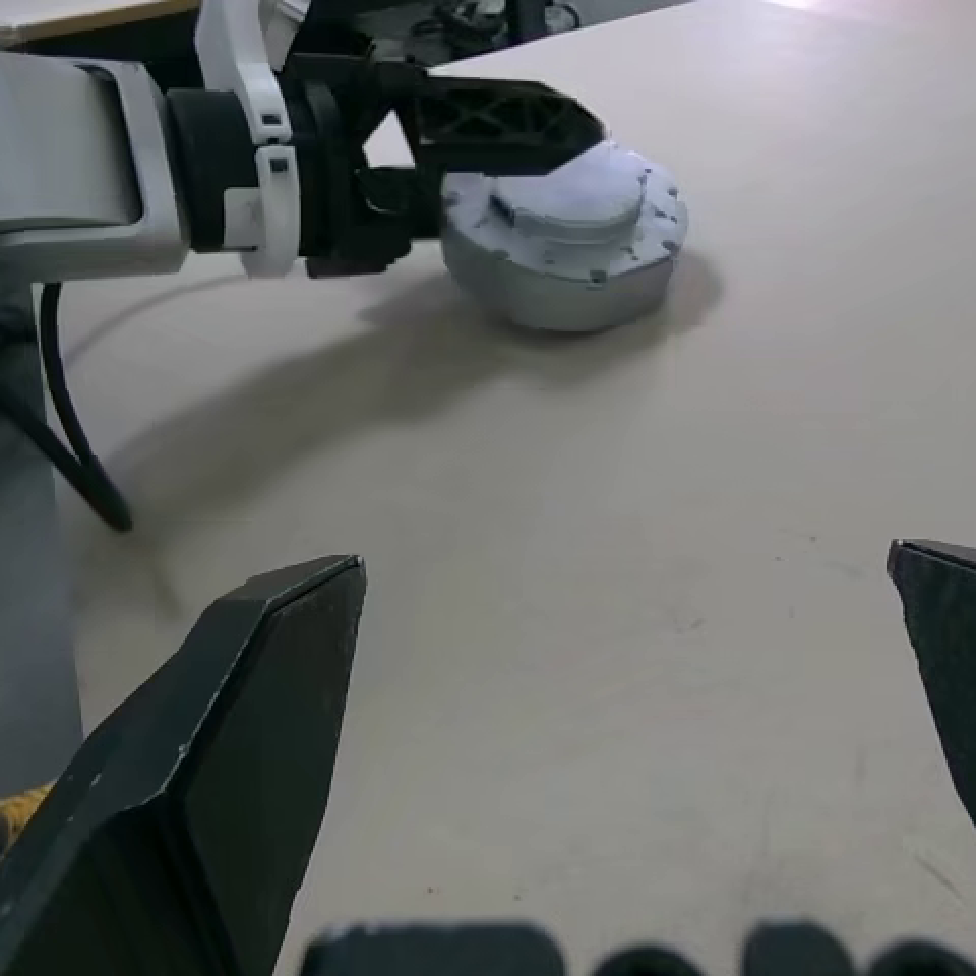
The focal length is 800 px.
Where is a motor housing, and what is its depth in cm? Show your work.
Location: (550, 287)
Edges: (450, 269), (685, 214)
Size in pixels = sqrt((685 - 450)**2 + (269 - 214)**2) = 241 px
Actual size ~ 9.0 cm
Distance = focal length * actual size / size in pixels = 800 * 9.0 / 241 = 29.9 cm
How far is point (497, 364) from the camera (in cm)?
28.3
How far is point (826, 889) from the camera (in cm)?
13.9
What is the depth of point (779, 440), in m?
0.234
